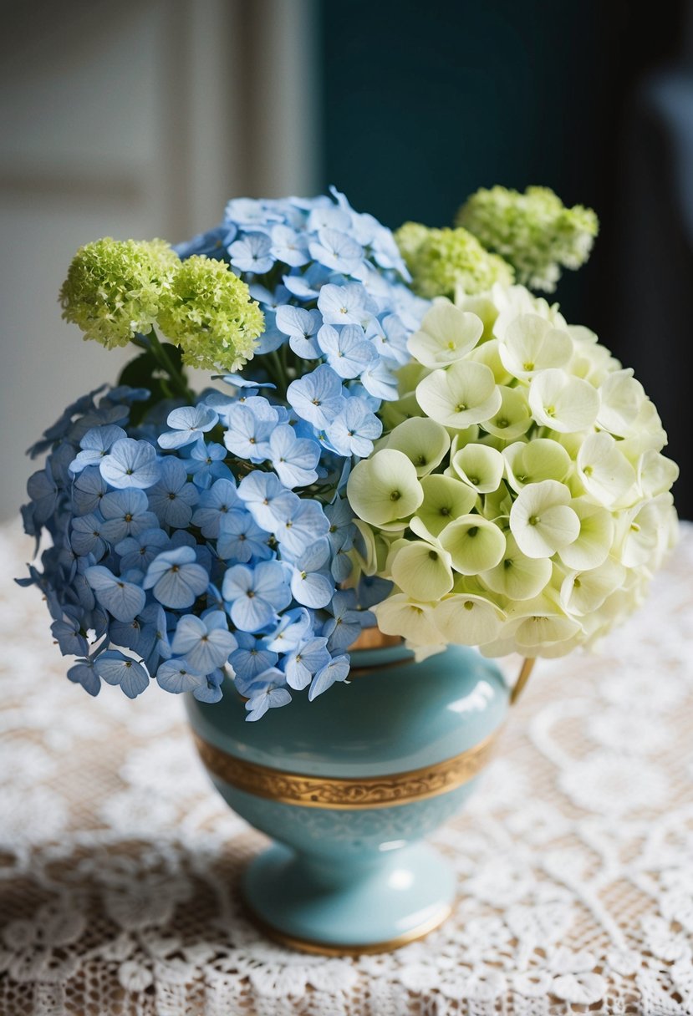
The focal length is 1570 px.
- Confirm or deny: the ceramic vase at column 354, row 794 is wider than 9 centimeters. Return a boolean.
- True
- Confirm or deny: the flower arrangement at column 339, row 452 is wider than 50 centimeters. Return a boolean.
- False
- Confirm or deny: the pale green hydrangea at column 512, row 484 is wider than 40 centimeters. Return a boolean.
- False
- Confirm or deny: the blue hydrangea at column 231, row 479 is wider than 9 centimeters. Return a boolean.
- True
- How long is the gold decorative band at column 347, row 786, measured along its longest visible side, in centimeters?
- Approx. 14 centimeters.
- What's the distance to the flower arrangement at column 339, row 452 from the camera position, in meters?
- Approx. 0.72 meters.
